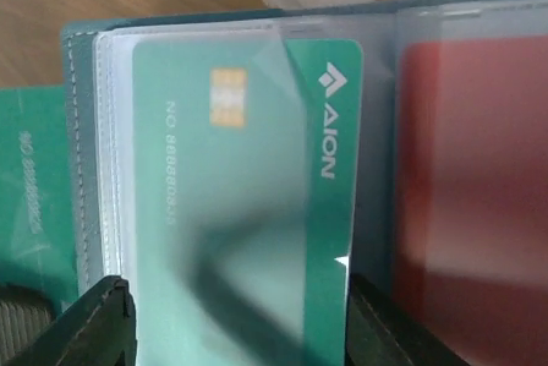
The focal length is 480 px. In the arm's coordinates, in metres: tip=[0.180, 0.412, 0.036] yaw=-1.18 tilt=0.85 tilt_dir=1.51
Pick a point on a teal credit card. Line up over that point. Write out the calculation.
Teal credit card: at (17, 123)
Going straight down, the gripper lands at: (233, 302)
Gap right in the image ≈ -0.059 m
Gap up in the image ≈ 0.034 m
Image right, in the arm's axes = (cos(yaw), sin(yaw)) = (cos(-1.18), sin(-1.18)) = (0.381, -0.925)
Image up, in the arm's axes = (-sin(yaw), cos(yaw)) = (0.925, 0.381)
Move = gap right × image right + gap up × image up = -0.059 × (0.381, -0.925) + 0.034 × (0.925, 0.381) = (0.009, 0.068) m
Goal = tip + move = (0.180, 0.412) + (0.009, 0.068) = (0.189, 0.480) m
Length of the move = √(0.009² + 0.068²) = 0.069 m
Lined up before moving (within 0.02 m)? 0.069 ≥ 0.02, so no
